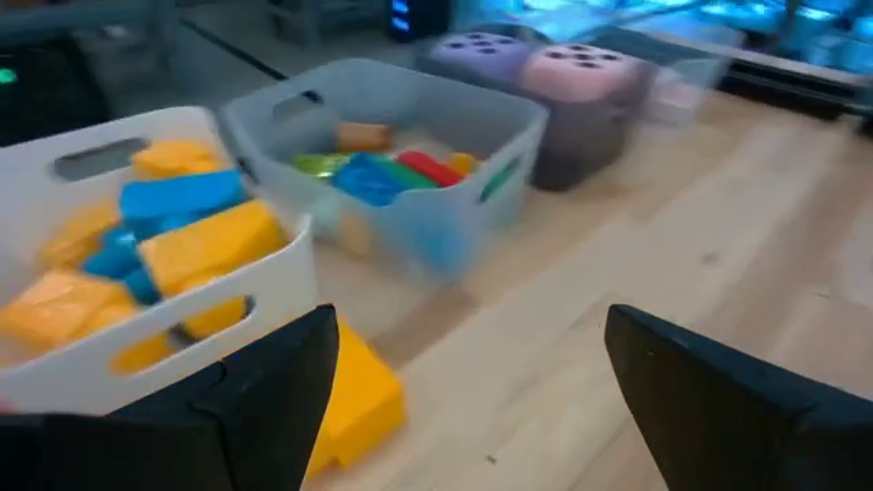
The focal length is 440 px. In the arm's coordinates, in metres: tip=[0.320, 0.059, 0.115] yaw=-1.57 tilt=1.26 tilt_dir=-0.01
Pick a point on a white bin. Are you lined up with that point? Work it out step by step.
White bin: pixel (64, 381)
Spot straight below the gripper: below the image
Error right in the image ≈ -0.149 m
Error up in the image ≈ 0.024 m
Image right, in the arm's axes = (cos(yaw), sin(yaw)) = (cos(-1.57), sin(-1.57)) = (0.001, -1.000)
Image up, in the arm's axes = (-sin(yaw), cos(yaw)) = (1.000, 0.001)
Move = error right × image right + error up × image up = -0.149 × (0.001, -1.000) + 0.024 × (1.000, 0.001) = (0.024, 0.149) m
New position = tip + move = (0.320, 0.059) + (0.024, 0.149) = (0.344, 0.208) m
Distance to move = √(0.024² + 0.149²) = 0.151 m
Lined up (within 0.02 m)? 0.151 ≥ 0.02, so no
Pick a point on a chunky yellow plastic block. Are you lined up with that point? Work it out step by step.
Chunky yellow plastic block: pixel (171, 158)
Spot straight below the gripper: below the image
Error right in the image ≈ -0.180 m
Error up in the image ≈ 0.182 m
Image right, in the arm's axes = (cos(yaw), sin(yaw)) = (cos(-1.57), sin(-1.57)) = (0.001, -1.000)
Image up, in the arm's axes = (-sin(yaw), cos(yaw)) = (1.000, 0.001)
Move = error right × image right + error up × image up = -0.180 × (0.001, -1.000) + 0.182 × (1.000, 0.001) = (0.182, 0.180) m
New position = tip + move = (0.320, 0.059) + (0.182, 0.180) = (0.502, 0.239) m
Distance to move = √(0.182² + 0.180²) = 0.256 m
Lined up (within 0.02 m)? 0.256 ≥ 0.02, so no
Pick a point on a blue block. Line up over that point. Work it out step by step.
Blue block: pixel (193, 197)
Spot straight below the gripper: below the image
Error right in the image ≈ -0.147 m
Error up in the image ≈ 0.138 m
Image right, in the arm's axes = (cos(yaw), sin(yaw)) = (cos(-1.57), sin(-1.57)) = (0.001, -1.000)
Image up, in the arm's axes = (-sin(yaw), cos(yaw)) = (1.000, 0.001)
Move = error right × image right + error up × image up = -0.147 × (0.001, -1.000) + 0.138 × (1.000, 0.001) = (0.138, 0.147) m
New position = tip + move = (0.320, 0.059) + (0.138, 0.147) = (0.458, 0.206) m
Distance to move = √(0.138² + 0.147²) = 0.202 m
Lined up already (within 0.02 m)? 0.202 ≥ 0.02, so no
